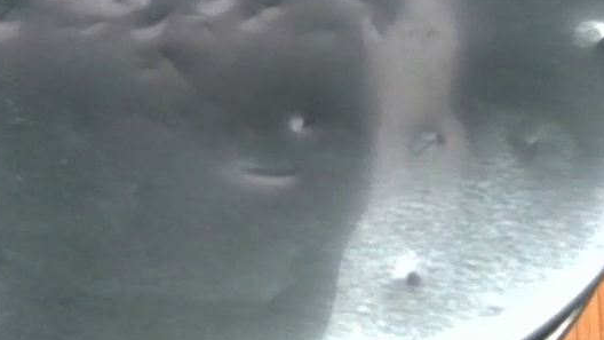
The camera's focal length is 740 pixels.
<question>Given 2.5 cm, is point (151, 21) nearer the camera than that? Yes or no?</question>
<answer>No.</answer>
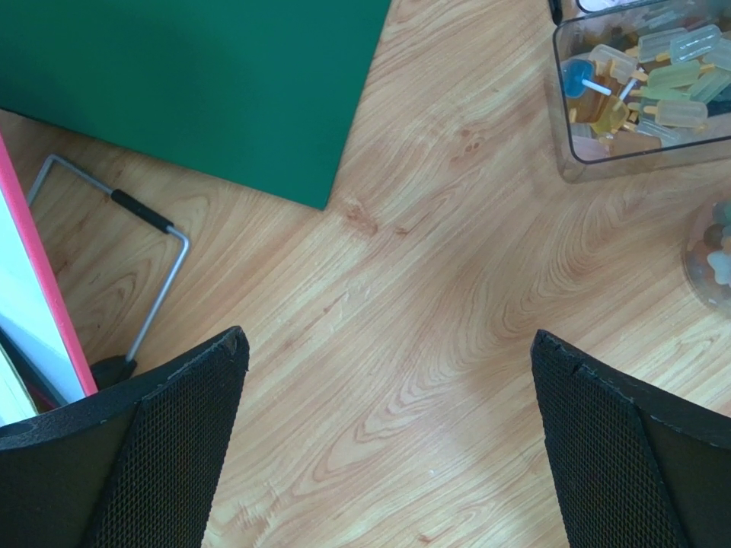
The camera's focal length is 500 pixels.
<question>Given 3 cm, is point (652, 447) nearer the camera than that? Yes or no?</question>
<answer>No.</answer>
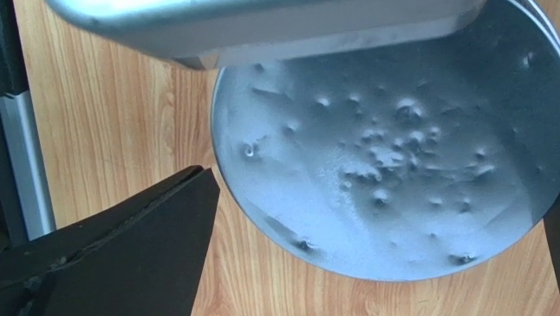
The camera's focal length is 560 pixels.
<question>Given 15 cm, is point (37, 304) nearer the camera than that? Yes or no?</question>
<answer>Yes.</answer>
